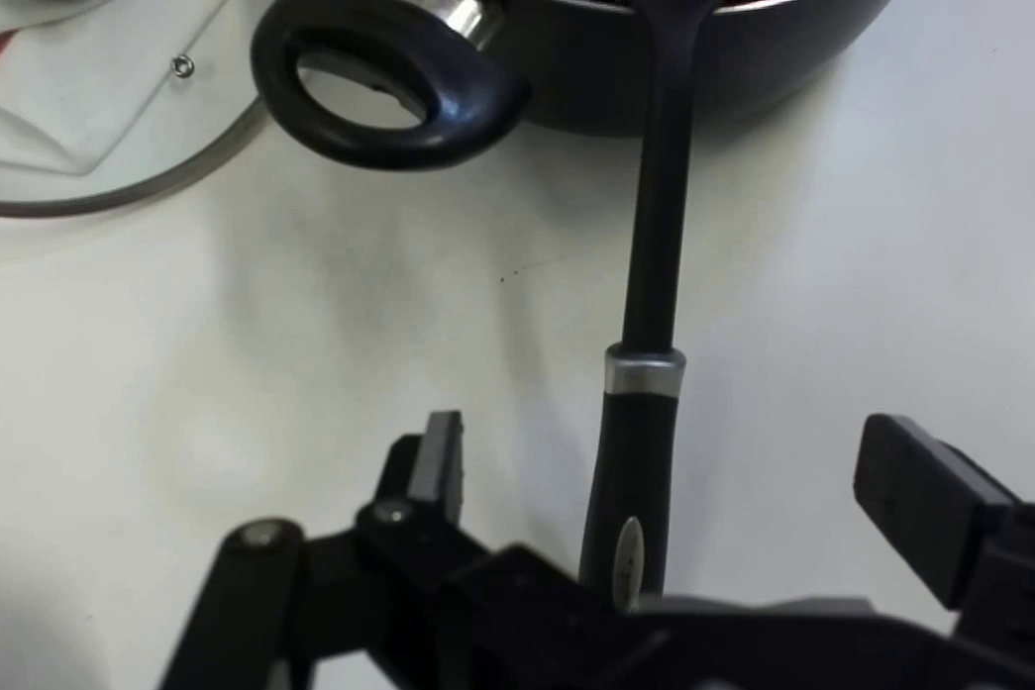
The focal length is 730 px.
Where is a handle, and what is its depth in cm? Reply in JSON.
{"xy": [381, 41], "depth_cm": 21.7}
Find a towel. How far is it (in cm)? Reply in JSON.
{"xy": [25, 77], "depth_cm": 32.3}
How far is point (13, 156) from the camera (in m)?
0.323
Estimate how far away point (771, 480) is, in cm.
29.1
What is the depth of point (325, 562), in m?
0.109
